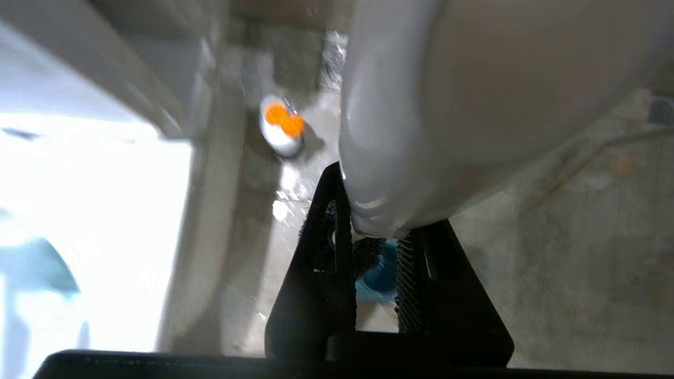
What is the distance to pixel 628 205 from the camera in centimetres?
76.3

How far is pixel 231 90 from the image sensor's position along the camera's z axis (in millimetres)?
679

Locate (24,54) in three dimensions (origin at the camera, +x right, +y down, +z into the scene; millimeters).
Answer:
(-135, -58, 143)

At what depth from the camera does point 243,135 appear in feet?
2.370

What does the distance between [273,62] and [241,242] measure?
38.8 cm

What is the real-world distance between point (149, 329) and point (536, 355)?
756mm

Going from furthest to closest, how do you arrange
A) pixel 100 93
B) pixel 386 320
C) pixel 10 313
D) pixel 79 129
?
1. pixel 386 320
2. pixel 10 313
3. pixel 79 129
4. pixel 100 93

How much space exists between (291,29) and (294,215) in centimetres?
40.2

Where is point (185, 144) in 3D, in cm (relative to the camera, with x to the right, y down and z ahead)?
(-13.5, -4.0, 29.4)

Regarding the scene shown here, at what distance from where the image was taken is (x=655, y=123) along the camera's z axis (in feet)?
2.587

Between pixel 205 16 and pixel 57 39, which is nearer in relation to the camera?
pixel 57 39

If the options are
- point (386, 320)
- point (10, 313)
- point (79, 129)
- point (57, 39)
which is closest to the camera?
point (57, 39)

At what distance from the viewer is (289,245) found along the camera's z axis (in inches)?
28.17

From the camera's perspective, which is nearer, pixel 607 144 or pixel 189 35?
pixel 189 35

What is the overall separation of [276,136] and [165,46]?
8.61 inches

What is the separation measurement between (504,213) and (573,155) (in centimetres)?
22.1

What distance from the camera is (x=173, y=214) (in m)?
0.293

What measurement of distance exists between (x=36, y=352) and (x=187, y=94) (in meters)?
0.398

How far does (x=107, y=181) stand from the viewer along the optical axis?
28.1 centimetres

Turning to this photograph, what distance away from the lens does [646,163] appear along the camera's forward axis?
77.7cm

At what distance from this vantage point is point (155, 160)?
0.288 meters

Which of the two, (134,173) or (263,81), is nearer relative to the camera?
(134,173)

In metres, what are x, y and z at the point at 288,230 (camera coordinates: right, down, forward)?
(-0.110, 0.086, 0.716)
